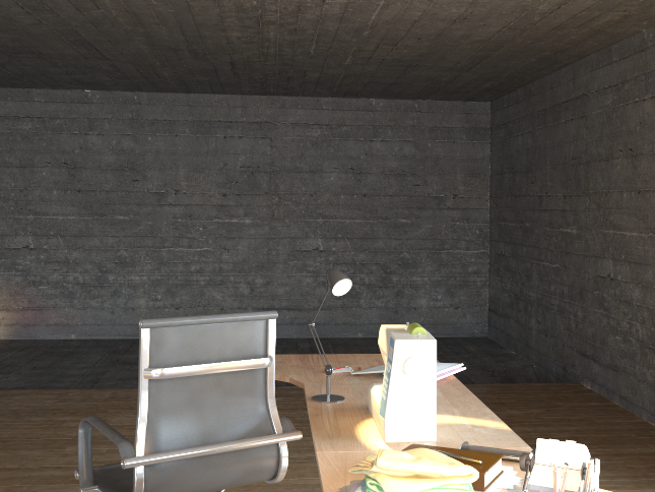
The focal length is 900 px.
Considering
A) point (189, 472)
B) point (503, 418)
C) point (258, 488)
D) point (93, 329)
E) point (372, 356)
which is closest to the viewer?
point (189, 472)

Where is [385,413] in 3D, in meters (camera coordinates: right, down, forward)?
(0.15, 0.43, 2.33)

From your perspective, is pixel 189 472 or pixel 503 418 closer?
pixel 189 472

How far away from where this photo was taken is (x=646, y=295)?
5.65 metres

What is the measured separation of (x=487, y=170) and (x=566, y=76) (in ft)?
8.76

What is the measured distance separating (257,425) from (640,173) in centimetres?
382

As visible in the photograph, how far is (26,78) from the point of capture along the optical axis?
869cm

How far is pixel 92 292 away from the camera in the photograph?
9.60 m

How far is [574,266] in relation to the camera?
23.0ft

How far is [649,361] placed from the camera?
5.62 metres

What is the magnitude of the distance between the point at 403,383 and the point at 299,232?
7411 millimetres

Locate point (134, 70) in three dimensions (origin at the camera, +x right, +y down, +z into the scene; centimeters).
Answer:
(-171, -156, 799)

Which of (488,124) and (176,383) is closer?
(176,383)

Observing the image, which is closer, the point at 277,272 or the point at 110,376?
the point at 110,376

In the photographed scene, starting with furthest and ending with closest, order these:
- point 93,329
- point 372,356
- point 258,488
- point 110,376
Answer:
point 93,329 → point 110,376 → point 258,488 → point 372,356

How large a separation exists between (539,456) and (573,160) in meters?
5.53

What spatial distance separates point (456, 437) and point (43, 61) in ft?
20.4

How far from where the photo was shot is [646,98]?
5616 mm

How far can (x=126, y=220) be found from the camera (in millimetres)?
9587

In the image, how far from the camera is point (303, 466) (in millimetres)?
4725

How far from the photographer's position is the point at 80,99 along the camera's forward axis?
950 centimetres

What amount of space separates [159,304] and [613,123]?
5.34 metres

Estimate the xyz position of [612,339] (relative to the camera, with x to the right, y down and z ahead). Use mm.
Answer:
(2001, 652, 6224)
